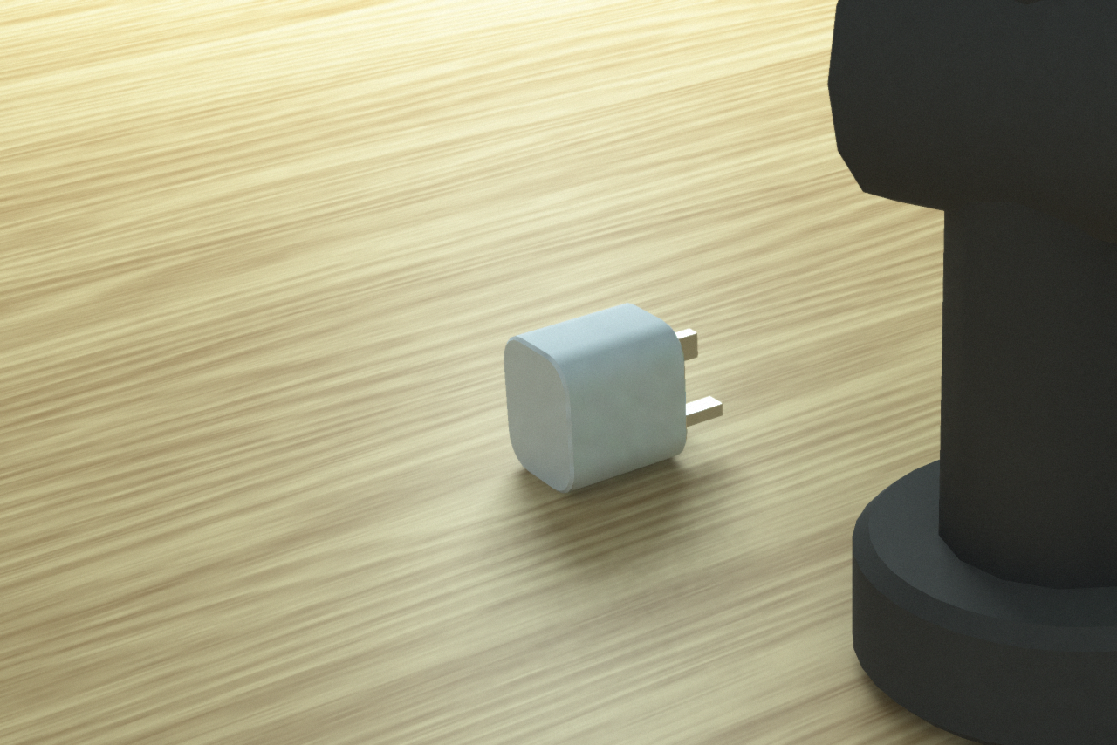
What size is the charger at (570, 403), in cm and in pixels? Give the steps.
True size ≈ 5.6 cm
Edge pixels: (508, 424), (684, 366)
Size in the image = √((684 − 508)² + (424 − 366)²) = 185 px
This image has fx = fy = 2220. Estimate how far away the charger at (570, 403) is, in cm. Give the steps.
Depth = focal length × true size ÷ size in the image = 2220 × 5.6 ÷ 185 = 67.2 cm
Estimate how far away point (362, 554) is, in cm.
62.2
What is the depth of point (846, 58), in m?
0.49
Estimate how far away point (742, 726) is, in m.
0.53
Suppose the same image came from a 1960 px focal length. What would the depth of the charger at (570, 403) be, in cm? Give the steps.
Depth = focal length × true size ÷ size in the image = 1960 × 5.6 ÷ 185 = 59.3 cm
